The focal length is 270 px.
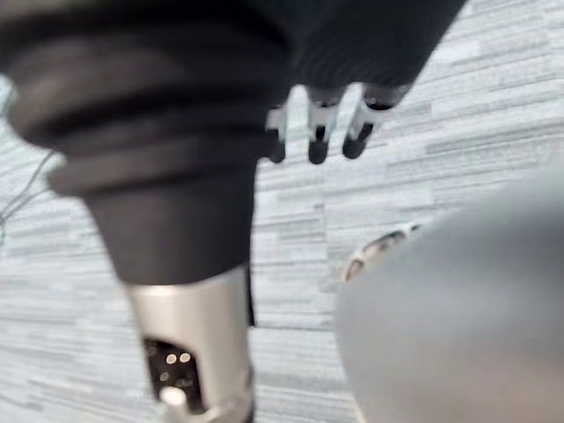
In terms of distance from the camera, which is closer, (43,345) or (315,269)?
(315,269)

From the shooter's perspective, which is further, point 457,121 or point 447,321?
point 457,121

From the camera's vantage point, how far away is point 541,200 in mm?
139

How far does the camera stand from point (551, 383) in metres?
0.077

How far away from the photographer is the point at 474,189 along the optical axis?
53.2 cm

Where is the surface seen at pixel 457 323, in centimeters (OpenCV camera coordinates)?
(6.2, 3.5, 8.9)

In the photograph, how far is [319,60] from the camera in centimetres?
6.3

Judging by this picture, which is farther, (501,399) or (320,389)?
(320,389)

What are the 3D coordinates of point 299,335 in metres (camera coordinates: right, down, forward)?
(0.058, 0.261, 0.605)

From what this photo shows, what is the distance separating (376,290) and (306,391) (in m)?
0.529

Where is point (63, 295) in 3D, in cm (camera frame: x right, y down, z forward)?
(-76.0, 27.1, 95.7)

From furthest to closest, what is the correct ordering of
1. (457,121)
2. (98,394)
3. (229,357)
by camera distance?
(98,394)
(457,121)
(229,357)

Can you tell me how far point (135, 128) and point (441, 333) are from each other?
0.357 feet

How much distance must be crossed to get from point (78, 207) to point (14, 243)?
447 millimetres

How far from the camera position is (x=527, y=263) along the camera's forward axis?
0.391ft

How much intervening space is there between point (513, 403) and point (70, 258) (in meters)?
1.220

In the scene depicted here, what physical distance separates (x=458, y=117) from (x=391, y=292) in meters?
0.601

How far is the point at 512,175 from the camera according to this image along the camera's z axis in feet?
1.681

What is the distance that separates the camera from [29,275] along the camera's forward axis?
106.4 centimetres

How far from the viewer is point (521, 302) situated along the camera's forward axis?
8.1 cm

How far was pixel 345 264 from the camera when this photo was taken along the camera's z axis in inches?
23.58

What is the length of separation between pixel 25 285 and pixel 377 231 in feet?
4.421

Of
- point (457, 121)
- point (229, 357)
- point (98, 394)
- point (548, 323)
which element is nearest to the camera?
point (229, 357)
